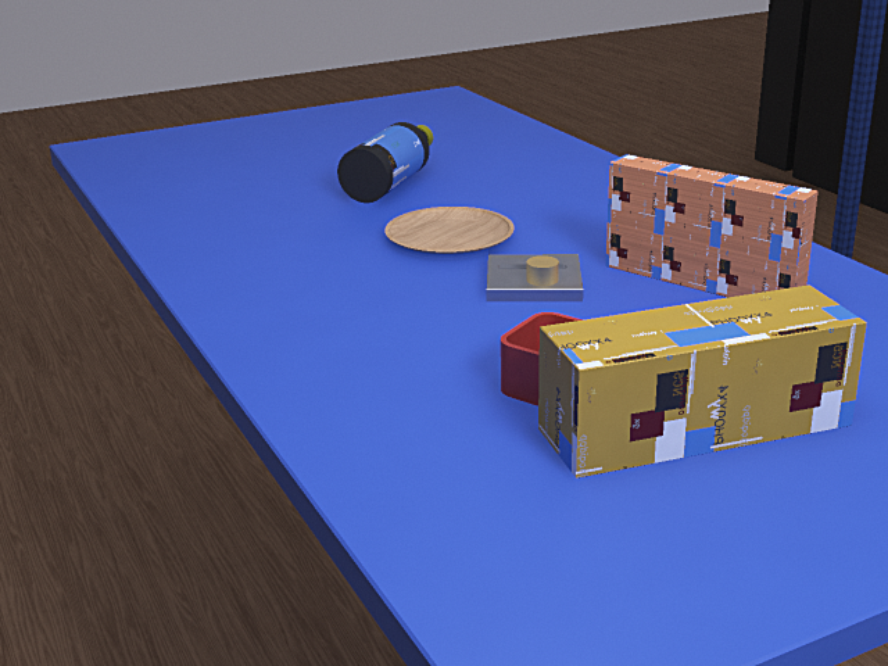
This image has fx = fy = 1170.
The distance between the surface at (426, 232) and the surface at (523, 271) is 168 millimeters.
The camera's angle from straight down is 64 deg.
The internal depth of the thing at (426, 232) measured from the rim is 7 millimeters.
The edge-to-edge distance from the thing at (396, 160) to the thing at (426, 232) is 57 millimeters.
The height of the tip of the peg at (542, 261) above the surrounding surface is 18 millimeters.
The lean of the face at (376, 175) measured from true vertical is 0 deg.
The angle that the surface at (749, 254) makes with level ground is 90 deg.
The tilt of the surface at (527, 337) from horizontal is 90 deg.
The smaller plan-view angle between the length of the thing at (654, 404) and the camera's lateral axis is 17 deg.
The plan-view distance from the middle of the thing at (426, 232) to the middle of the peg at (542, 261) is 175 millimeters.
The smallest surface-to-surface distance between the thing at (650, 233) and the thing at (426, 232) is 112 millimeters.
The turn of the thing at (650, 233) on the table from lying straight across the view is 38 deg.
